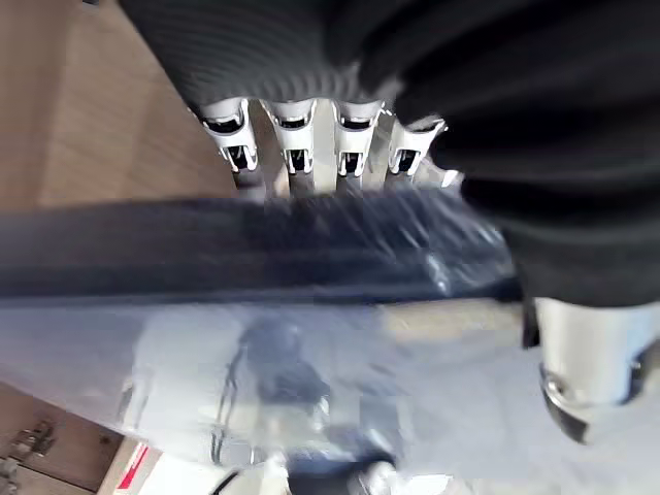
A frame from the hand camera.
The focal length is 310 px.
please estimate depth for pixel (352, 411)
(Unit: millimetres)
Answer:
The camera is 136 millimetres from pixel (352, 411).
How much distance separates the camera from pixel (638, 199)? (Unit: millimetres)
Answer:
Depth: 39 millimetres.
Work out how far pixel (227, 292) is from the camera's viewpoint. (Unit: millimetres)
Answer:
Its depth is about 91 millimetres.
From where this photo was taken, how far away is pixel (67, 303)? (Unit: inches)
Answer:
The camera is 4.1 inches from pixel (67, 303).
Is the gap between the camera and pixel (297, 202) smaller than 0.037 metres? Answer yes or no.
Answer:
No.
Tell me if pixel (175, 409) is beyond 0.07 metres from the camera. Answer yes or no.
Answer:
Yes.
